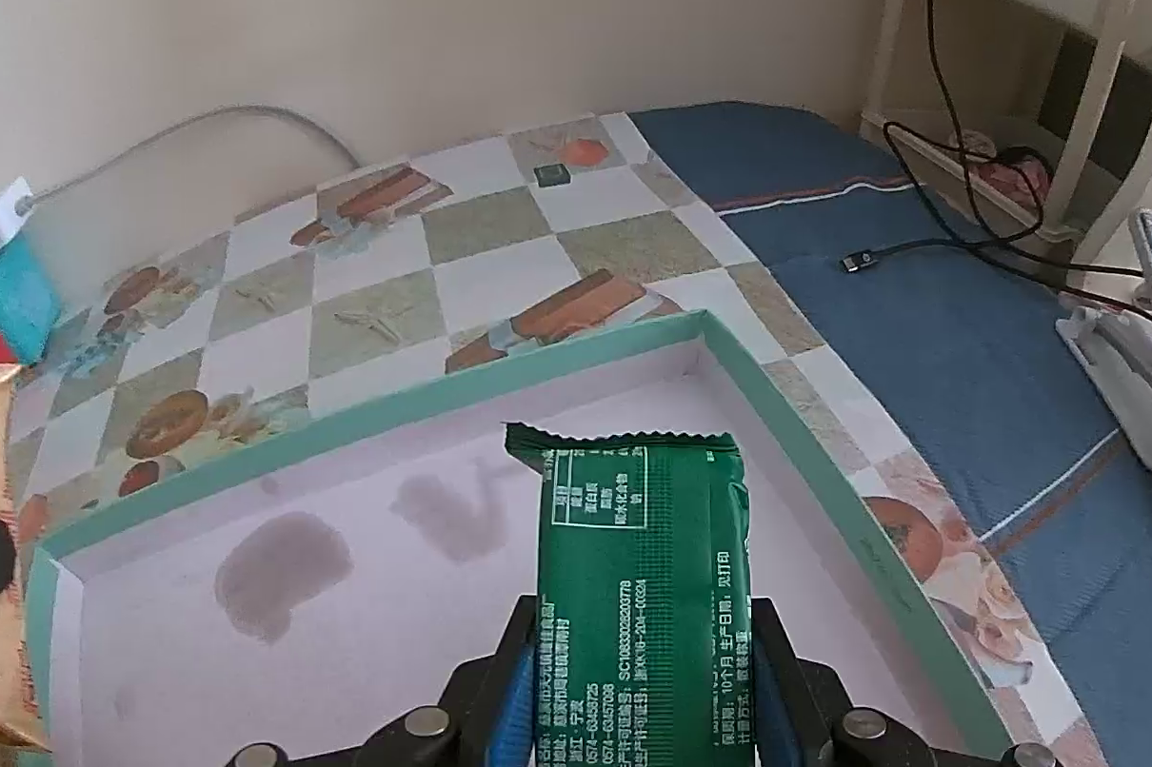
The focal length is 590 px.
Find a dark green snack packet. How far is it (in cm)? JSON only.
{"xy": [642, 605], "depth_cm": 10.5}
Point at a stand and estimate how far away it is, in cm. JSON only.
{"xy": [1127, 390], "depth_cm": 23.4}
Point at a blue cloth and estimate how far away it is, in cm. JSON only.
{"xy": [961, 358], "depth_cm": 24.8}
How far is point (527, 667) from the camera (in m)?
0.096
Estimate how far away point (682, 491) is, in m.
0.115
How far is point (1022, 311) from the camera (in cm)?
27.7
